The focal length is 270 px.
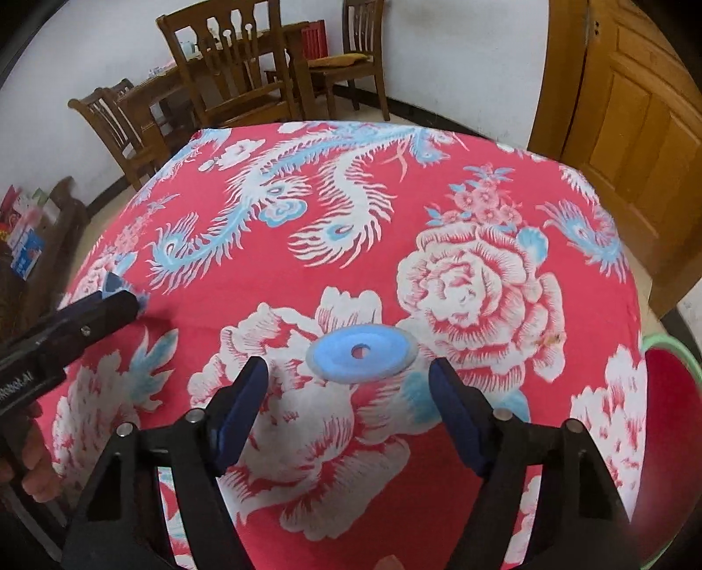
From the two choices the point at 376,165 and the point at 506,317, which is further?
the point at 376,165

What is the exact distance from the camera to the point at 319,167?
0.23 m

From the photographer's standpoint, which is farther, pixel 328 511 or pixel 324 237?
pixel 324 237

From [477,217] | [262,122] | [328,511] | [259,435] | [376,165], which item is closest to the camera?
[328,511]

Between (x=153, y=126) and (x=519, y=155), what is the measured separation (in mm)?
1210

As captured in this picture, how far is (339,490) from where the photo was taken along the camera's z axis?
0.315ft

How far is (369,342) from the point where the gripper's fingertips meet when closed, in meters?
0.01

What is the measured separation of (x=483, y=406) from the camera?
0.247ft

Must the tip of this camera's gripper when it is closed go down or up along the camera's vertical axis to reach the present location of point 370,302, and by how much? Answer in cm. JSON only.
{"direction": "up", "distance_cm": 3.0}

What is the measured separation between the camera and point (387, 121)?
1491mm

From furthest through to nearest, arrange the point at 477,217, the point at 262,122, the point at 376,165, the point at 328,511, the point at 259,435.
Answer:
the point at 262,122 > the point at 376,165 > the point at 477,217 > the point at 259,435 > the point at 328,511

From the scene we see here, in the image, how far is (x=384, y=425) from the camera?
11.1 cm

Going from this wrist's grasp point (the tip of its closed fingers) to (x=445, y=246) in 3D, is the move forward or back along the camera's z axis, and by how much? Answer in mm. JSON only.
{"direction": "forward", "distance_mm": 35}

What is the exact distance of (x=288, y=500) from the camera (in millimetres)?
94

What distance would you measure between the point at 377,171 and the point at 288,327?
0.15m

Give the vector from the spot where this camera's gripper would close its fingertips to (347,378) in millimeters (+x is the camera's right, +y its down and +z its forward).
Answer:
(-2, 5, -5)

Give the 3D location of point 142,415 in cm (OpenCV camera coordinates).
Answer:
(-13.1, 7.9, 11.9)

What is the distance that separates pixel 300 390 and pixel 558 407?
13.6 cm

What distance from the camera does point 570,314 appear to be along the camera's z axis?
0.414 ft

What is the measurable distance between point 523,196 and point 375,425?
213 millimetres

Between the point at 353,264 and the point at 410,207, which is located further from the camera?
the point at 410,207

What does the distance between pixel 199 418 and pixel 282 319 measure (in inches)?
3.28

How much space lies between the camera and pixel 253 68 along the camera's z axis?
0.67m

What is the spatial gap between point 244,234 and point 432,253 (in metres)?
0.14

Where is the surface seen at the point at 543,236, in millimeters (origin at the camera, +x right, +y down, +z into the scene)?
(147, -41, 162)

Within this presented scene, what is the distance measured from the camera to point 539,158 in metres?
0.23

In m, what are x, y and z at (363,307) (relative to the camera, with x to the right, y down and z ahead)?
(0.007, 0.009, 0.147)
